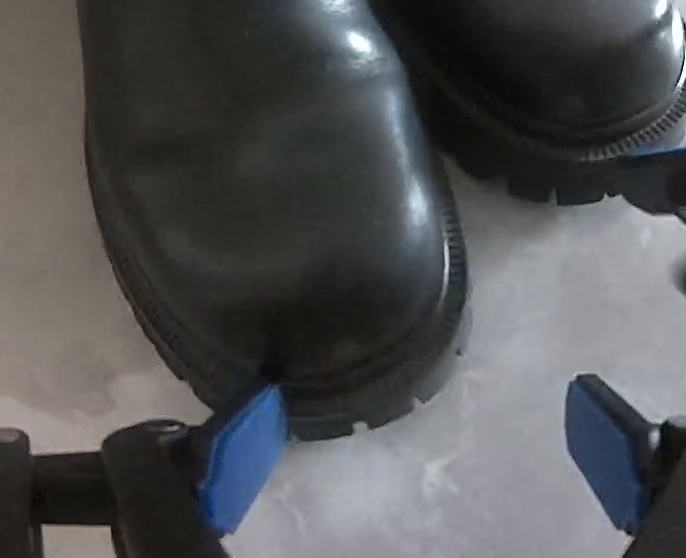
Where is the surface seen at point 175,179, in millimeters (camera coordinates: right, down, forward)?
(-37, -21, 158)

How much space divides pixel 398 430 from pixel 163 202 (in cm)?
7.8

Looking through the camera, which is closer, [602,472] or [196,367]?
[602,472]

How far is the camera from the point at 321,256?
0.507 feet

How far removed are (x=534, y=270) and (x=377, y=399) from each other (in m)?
0.058

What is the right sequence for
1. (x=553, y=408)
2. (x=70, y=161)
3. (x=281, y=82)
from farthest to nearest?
1. (x=70, y=161)
2. (x=553, y=408)
3. (x=281, y=82)

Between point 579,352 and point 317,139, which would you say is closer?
point 317,139

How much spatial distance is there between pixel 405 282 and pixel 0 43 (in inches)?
6.94

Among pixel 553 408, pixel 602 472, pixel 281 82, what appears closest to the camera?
pixel 602 472

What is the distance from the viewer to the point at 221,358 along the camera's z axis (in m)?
0.165

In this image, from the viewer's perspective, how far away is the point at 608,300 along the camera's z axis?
18.7cm

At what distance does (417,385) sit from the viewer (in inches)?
6.72

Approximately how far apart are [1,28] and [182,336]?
150 mm

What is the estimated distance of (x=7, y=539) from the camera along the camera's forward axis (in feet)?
0.238

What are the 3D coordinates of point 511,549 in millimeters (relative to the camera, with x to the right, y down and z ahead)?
(39, 66, 168)

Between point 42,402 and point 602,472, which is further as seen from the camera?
point 42,402

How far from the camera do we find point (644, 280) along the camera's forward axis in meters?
0.188

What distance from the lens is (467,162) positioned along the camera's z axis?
0.206 metres

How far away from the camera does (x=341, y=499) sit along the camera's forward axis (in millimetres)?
175

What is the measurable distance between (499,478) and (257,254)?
80 millimetres

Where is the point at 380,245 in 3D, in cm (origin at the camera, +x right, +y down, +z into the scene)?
(0.8, -0.7, 15.6)

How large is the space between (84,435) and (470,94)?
0.139 meters

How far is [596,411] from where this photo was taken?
11.6cm
